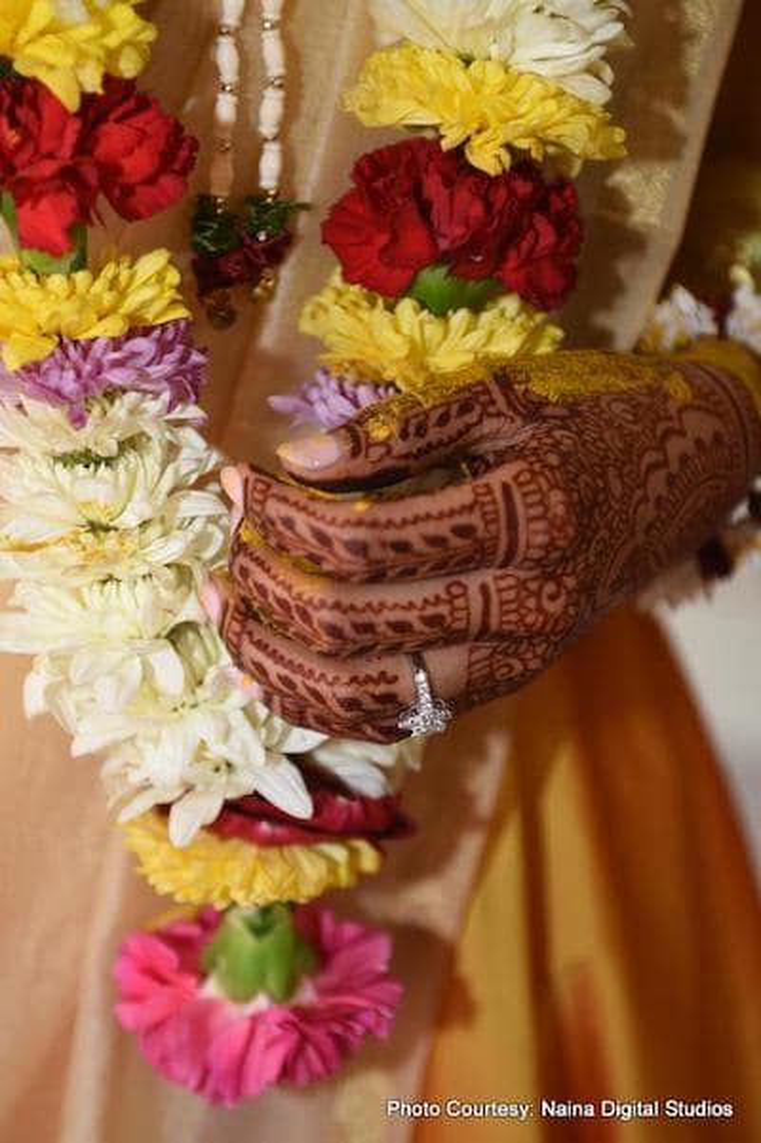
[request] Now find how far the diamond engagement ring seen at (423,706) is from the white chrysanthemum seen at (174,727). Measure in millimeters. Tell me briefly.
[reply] 65 mm or so.
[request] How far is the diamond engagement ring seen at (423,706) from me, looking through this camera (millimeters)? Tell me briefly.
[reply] Its depth is about 424 mm.
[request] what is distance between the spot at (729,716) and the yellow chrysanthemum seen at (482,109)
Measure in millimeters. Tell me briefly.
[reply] About 229 mm apart.
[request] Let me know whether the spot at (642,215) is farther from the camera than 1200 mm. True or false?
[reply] false
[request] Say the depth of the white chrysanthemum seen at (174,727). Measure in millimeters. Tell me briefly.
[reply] Somewhere near 450 mm.
